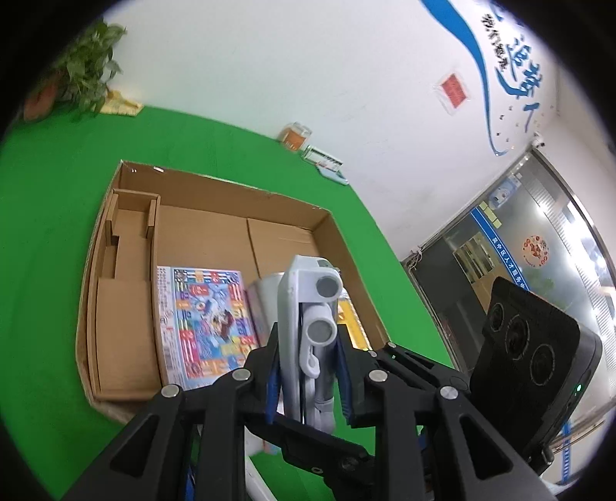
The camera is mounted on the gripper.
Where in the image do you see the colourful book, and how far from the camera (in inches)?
(204, 308), 10 inches
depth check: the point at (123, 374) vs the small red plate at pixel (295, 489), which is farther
The camera can't see the small red plate from here.
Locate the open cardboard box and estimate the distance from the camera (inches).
(216, 185), 15 inches
